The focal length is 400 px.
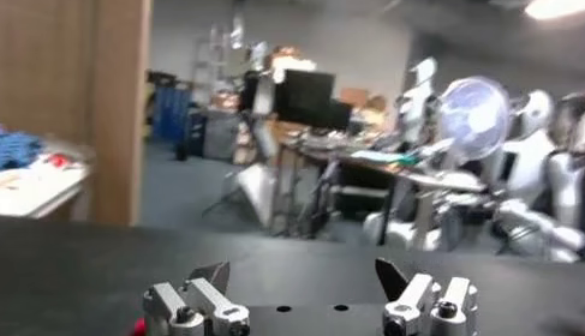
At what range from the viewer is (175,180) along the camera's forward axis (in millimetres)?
4564

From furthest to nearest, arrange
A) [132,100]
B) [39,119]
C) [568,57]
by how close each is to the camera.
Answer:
1. [568,57]
2. [39,119]
3. [132,100]

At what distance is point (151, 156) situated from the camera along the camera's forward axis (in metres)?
5.760

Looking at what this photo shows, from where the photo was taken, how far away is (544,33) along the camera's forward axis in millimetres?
5861

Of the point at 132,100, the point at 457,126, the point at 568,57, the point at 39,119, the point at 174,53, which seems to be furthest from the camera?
the point at 174,53

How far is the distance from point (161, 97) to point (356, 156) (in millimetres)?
5968

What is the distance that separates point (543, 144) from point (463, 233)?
2.068m

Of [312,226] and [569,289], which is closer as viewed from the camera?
[569,289]

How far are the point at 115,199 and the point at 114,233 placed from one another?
53.8cm

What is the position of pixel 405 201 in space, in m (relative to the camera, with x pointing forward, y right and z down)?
(3.212, 0.918, 0.270)

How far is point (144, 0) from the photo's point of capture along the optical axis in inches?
35.72

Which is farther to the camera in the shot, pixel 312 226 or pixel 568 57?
pixel 568 57

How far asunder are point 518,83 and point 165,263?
6845mm

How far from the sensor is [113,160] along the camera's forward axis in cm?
108.3

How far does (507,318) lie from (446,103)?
1379 mm

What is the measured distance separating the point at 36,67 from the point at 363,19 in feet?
20.885

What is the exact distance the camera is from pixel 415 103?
9.518ft

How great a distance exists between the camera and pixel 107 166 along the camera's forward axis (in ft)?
3.687

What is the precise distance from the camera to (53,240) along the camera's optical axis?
1.714 feet

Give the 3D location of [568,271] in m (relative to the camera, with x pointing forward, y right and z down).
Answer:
(0.713, 0.503, 0.189)

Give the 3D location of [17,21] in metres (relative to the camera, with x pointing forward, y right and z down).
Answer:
(1.195, -0.840, -0.448)

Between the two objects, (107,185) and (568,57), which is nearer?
(107,185)

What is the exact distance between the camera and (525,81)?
6.064 meters
